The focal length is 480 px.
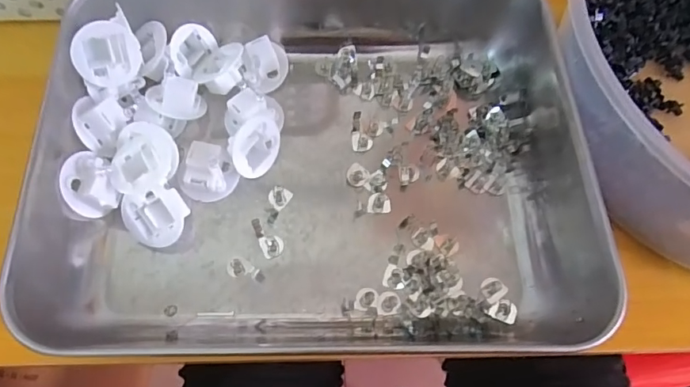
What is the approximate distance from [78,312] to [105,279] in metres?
0.024

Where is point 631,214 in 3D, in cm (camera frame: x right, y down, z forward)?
(14.3, 1.1, 25.1)

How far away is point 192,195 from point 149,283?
50 millimetres

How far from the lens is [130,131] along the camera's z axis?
0.780 ft

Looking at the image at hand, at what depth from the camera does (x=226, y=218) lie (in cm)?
24.7

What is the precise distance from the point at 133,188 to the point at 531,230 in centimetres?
19.5

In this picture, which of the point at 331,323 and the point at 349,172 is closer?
the point at 331,323

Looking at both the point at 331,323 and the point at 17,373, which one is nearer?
the point at 331,323

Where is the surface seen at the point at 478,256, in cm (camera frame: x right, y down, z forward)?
(6.8, 3.3, 25.0)

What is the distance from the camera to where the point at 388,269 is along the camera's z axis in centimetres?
24.2

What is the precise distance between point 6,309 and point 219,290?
89 mm

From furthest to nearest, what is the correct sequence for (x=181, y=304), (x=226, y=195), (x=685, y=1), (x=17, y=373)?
(x=17, y=373)
(x=685, y=1)
(x=226, y=195)
(x=181, y=304)

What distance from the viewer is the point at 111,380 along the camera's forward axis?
1.738 ft

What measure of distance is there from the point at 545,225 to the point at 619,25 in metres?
0.143

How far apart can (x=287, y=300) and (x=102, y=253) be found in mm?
96

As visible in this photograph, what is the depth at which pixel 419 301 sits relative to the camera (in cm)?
23.5

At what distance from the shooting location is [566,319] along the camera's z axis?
0.712ft

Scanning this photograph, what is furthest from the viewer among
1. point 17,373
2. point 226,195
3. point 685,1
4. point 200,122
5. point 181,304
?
point 17,373

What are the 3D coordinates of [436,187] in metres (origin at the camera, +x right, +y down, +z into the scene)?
(0.049, -0.003, 0.267)

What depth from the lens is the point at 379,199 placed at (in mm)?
256

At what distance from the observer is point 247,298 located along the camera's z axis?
0.760 feet

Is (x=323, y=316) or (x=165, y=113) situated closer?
(x=323, y=316)

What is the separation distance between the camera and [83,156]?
0.230 meters
